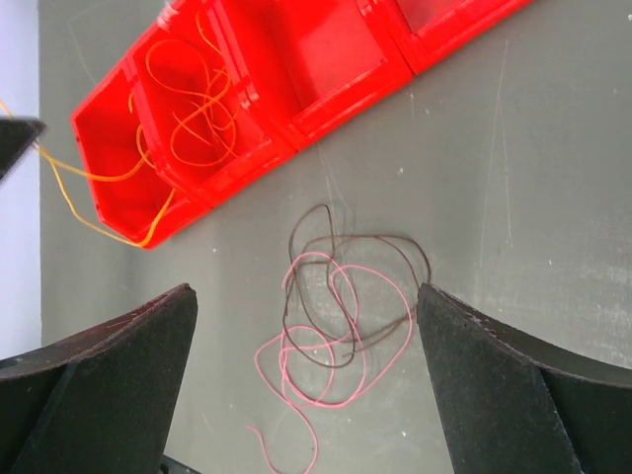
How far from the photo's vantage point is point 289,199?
0.404m

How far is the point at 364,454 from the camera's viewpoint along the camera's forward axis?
372 mm

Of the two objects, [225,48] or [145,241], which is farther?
[145,241]

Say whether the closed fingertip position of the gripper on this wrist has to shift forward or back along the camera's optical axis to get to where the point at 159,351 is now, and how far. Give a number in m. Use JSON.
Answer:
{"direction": "back", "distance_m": 0.038}

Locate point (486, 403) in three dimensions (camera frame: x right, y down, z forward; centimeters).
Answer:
(4.0, 3.9, 9.1)

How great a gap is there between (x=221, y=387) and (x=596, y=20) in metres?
0.495

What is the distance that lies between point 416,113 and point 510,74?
0.077m

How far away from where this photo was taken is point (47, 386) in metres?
0.064

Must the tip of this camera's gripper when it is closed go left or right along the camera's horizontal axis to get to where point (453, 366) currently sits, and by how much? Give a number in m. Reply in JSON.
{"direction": "right", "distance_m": 0.043}

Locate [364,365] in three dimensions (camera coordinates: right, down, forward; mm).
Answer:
(46, 119, 367)

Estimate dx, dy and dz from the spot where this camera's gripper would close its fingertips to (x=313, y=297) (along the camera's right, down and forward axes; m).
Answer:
(0.001, 0.038, 0.246)

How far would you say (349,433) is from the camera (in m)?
0.380

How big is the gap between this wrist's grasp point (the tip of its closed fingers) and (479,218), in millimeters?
219

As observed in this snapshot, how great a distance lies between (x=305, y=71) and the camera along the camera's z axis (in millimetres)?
387

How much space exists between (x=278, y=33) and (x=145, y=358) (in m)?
0.388

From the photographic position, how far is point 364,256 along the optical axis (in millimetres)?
366

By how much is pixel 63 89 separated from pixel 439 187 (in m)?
0.609

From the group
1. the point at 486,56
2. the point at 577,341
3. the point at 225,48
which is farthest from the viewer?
the point at 225,48

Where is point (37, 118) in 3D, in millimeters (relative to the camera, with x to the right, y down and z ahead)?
(-474, -208, 650)

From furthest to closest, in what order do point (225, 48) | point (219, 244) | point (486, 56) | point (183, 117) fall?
point (219, 244) > point (183, 117) > point (225, 48) > point (486, 56)

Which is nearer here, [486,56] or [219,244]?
[486,56]

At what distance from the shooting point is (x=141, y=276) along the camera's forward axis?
1.733 ft

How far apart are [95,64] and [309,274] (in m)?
0.465

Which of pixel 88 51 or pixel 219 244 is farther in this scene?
pixel 88 51

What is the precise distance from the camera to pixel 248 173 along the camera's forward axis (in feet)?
1.275

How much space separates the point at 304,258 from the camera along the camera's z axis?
39.8 centimetres

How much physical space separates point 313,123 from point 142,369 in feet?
0.932
